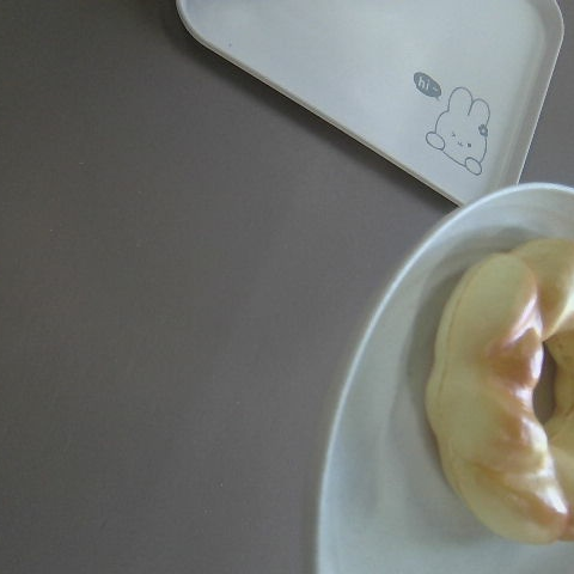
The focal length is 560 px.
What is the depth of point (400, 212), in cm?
42.6
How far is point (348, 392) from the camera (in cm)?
16.0
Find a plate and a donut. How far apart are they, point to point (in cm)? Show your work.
Plate: pixel (390, 514), depth ~ 16.7 cm
Donut: pixel (544, 483), depth ~ 17.3 cm
Difference across the image ~ 5.0 cm
Depth difference = 17.3 - 16.7 = 0.6 cm
Straight-line distance = sqrt(difference across the image**2 + depth difference**2) = sqrt(5.0**2 + 0.6**2) = 5.0 cm
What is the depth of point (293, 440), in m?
0.382
